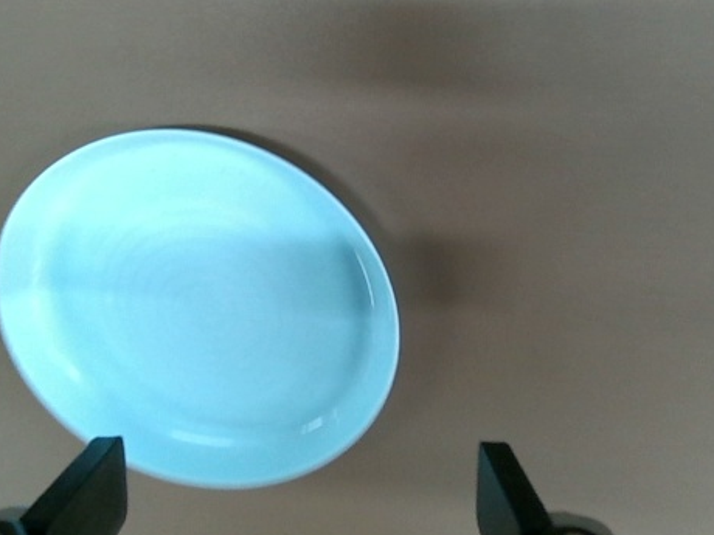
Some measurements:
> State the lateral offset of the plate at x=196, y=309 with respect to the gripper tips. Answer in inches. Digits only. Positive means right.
-2.3
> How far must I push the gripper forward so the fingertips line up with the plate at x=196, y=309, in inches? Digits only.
4.8
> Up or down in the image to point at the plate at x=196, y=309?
up
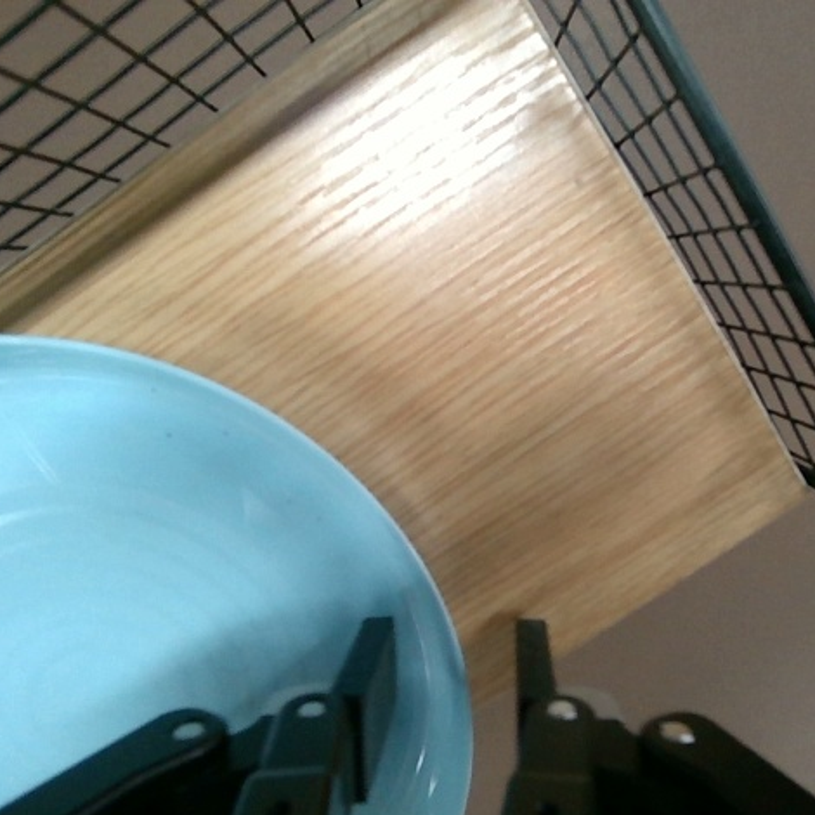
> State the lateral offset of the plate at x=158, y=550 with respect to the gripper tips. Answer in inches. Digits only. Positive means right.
-2.7
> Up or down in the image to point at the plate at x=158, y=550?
up
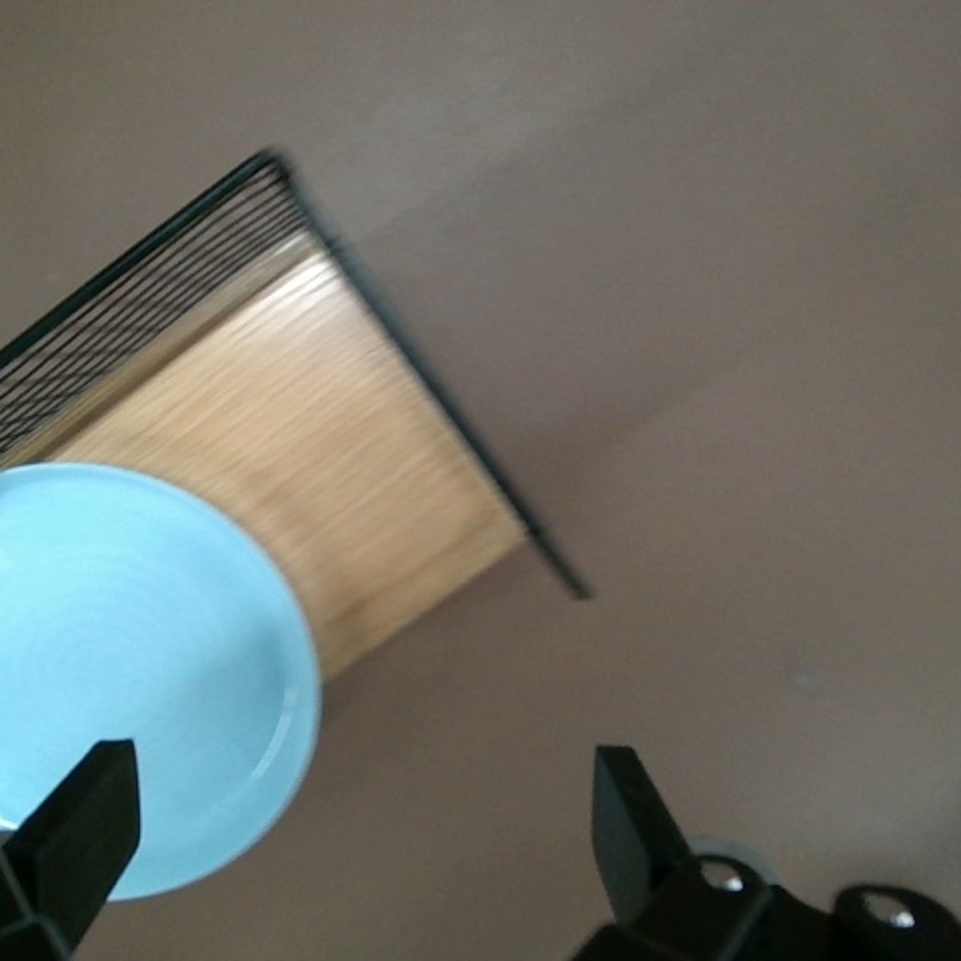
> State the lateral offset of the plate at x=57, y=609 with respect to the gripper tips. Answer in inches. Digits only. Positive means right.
-5.2
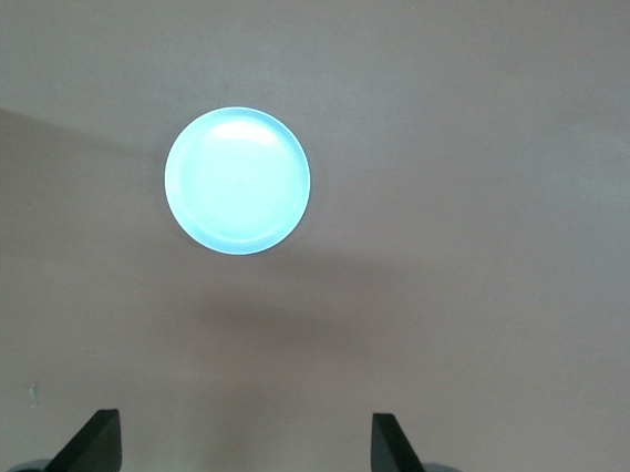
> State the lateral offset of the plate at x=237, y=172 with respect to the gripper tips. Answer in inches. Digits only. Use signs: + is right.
-1.5
